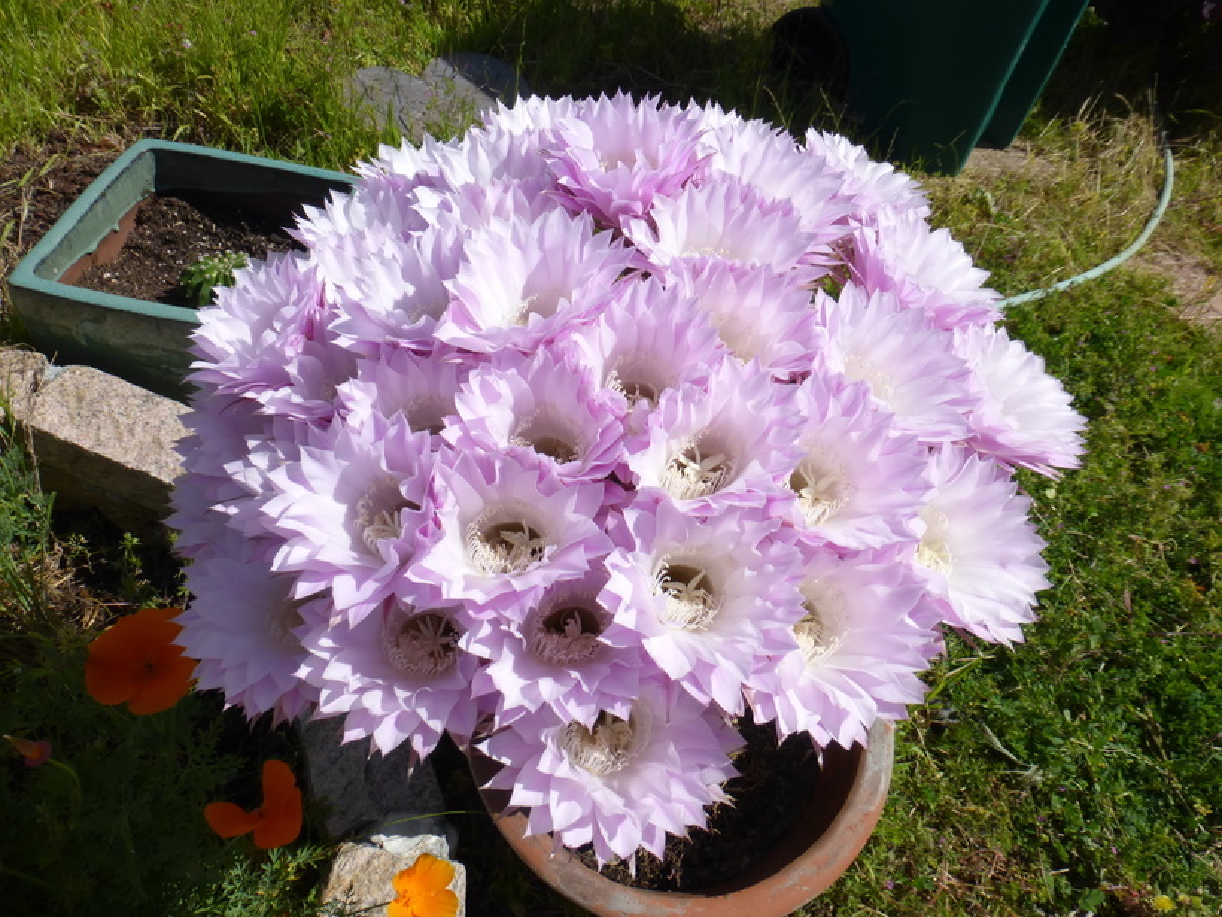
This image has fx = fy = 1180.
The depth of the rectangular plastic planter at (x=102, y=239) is 1.41 m.
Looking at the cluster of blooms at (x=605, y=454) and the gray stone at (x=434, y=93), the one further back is the gray stone.
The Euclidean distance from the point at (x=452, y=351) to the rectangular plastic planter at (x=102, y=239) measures 0.84 m.
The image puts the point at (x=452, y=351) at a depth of 0.77 m.
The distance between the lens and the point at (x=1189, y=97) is 2.16 m.
